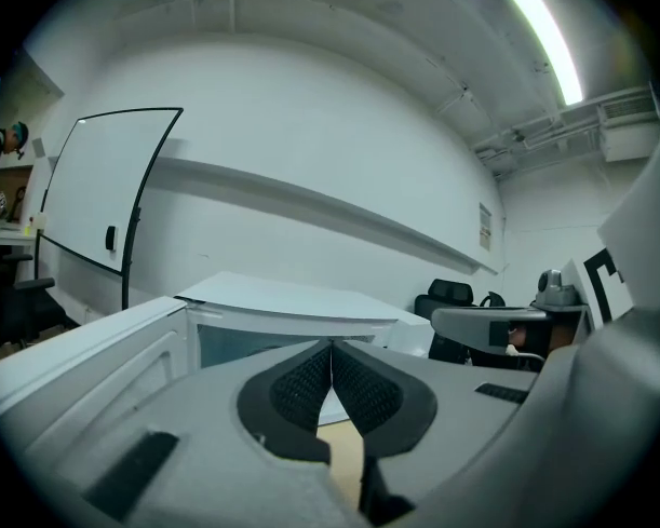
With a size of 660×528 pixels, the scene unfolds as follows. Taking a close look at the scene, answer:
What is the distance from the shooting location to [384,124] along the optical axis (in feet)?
3.21

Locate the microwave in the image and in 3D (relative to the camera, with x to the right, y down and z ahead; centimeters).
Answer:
(286,311), at (-5.8, 6.4, 20.9)

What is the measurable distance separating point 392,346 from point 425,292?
4.080 feet

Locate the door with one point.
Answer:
(82,352)

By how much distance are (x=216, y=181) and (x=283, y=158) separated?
42.6 cm

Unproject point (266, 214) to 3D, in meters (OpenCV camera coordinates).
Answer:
(-0.371, -0.289, 0.889)

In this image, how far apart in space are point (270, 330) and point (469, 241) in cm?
192.0

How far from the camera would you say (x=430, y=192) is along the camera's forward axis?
3.721 feet

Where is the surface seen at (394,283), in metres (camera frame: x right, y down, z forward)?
(0.491, 0.149, 1.183)

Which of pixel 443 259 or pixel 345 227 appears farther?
pixel 443 259

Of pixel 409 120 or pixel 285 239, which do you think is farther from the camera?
pixel 409 120

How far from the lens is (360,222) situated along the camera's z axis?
1074mm

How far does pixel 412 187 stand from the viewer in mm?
1061

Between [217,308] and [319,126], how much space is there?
1115 mm

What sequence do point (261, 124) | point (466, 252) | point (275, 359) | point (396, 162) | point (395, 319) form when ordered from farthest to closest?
point (466, 252)
point (396, 162)
point (261, 124)
point (395, 319)
point (275, 359)

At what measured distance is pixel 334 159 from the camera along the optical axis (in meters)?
0.86

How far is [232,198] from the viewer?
0.82 meters

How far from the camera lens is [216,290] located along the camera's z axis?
212mm

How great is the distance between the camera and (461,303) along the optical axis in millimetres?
954
